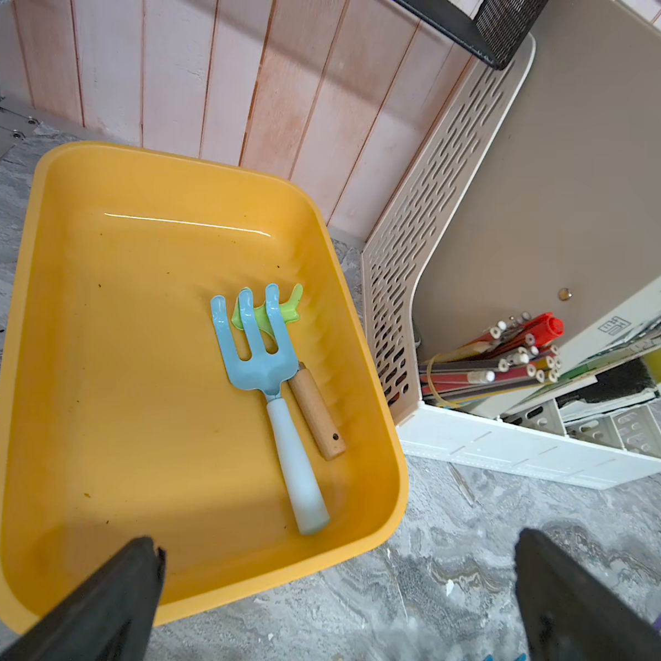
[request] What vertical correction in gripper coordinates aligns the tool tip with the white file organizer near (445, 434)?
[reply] The up/down move of the end effector in its own frame that lines it up with the white file organizer near (445, 434) is 5.2 inches down.
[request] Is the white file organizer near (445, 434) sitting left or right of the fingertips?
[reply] In this image, the white file organizer near (445, 434) sits on the gripper's right.
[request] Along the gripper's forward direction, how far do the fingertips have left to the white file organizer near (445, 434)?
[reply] The gripper's remaining advance to be level with the white file organizer near (445, 434) is 7.7 inches.
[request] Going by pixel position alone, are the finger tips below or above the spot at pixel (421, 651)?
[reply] In the photo, the finger tips are above the spot at pixel (421, 651).
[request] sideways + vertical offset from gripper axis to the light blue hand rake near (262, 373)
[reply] The in-plane displacement from the gripper axis to the light blue hand rake near (262, 373) amounts to 2.6 inches left and 3.5 inches down.
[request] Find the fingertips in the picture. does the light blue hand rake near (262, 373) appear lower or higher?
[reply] In the picture, the light blue hand rake near (262, 373) appears higher than the fingertips.
